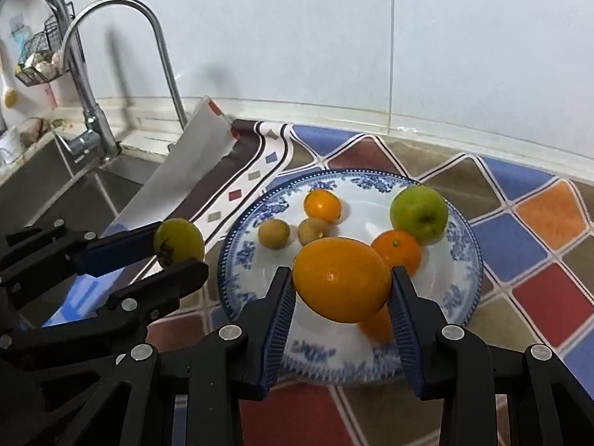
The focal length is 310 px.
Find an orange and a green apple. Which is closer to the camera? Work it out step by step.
Orange: at (342, 279), depth ≈ 9.9 cm
Green apple: at (420, 212), depth ≈ 23.8 cm
Depths: 9.9 < 23.8
Closer: orange
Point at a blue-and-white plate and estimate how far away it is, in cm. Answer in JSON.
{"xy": [324, 351], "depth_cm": 18.5}
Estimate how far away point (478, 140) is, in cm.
30.4
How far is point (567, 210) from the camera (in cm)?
26.2
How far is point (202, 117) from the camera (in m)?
0.332
